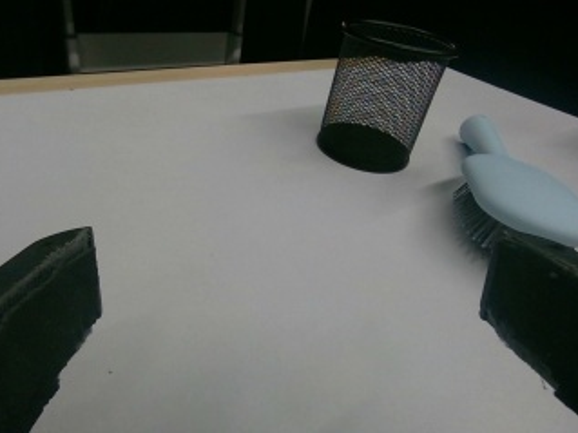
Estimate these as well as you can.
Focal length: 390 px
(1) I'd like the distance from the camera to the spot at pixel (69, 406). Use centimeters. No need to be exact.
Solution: 14
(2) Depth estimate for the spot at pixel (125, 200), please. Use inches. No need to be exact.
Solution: 9
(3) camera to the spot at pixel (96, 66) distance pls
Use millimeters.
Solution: 1487
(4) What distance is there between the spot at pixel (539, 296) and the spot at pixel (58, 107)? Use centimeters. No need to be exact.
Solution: 36
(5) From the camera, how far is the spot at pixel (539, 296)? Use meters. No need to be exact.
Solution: 0.08
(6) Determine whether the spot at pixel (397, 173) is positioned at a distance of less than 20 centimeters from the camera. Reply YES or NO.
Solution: NO.
